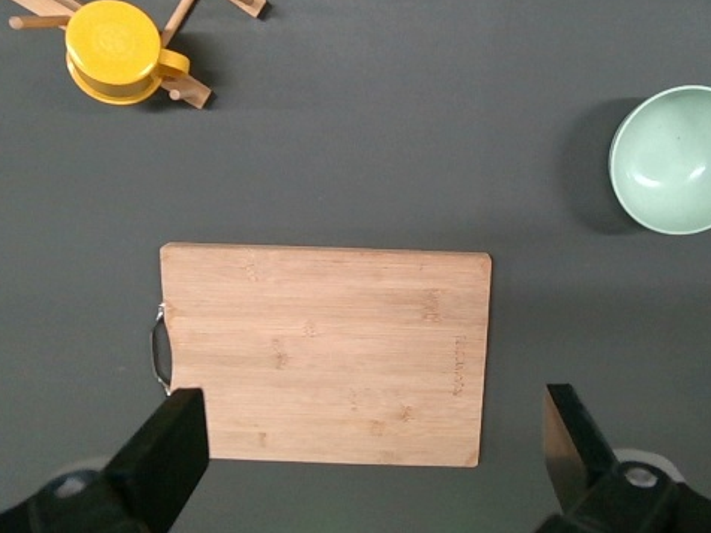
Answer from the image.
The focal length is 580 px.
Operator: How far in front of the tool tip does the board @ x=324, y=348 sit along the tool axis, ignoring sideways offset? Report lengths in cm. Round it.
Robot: 42cm
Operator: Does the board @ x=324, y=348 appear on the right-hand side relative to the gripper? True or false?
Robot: False
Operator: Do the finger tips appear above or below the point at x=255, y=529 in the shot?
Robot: Above
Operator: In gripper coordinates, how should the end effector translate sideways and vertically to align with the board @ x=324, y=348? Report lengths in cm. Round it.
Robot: 8cm left, then 12cm down
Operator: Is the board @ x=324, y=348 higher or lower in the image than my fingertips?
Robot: Higher
